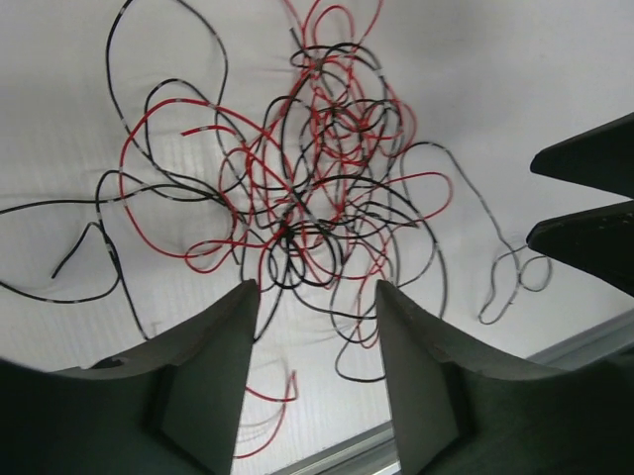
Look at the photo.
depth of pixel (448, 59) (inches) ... 10
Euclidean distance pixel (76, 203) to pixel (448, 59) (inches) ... 9
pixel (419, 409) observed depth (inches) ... 3
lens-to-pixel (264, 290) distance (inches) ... 9
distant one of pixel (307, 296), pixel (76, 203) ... pixel (307, 296)
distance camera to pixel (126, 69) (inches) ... 7
